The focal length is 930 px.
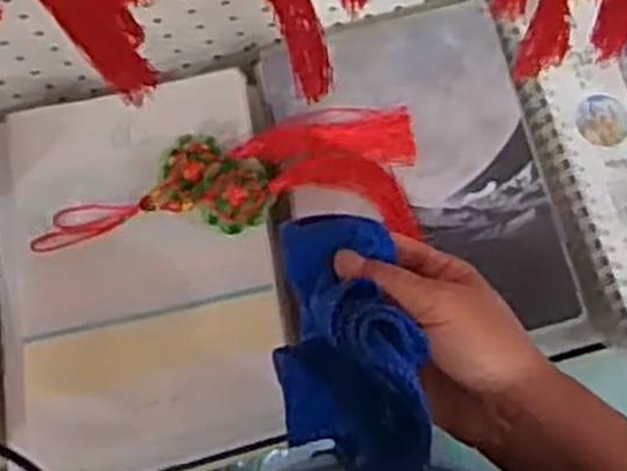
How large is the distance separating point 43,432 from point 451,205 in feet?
1.032

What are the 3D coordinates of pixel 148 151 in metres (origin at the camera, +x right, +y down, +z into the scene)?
(-0.118, -0.063, 0.697)

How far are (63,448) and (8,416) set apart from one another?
0.043m

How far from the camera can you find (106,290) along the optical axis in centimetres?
67.3

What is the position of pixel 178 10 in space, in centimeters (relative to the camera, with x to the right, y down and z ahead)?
(-9.4, -16.2, 66.8)

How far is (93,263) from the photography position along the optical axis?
0.676 meters

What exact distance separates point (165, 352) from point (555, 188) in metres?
0.300

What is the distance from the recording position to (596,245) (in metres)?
0.650

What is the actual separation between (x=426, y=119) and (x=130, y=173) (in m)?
0.218

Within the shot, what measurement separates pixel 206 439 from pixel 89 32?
1.086 ft

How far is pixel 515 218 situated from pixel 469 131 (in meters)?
0.070

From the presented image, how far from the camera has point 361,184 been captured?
672 mm

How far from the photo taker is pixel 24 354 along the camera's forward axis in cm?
67.0

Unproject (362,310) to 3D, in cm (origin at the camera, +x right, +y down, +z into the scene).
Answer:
(2.5, 3.4, 44.5)

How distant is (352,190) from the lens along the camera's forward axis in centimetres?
66.7

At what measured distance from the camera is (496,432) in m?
0.458

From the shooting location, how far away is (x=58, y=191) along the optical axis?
69.6 centimetres

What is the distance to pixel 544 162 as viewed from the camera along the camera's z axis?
671mm
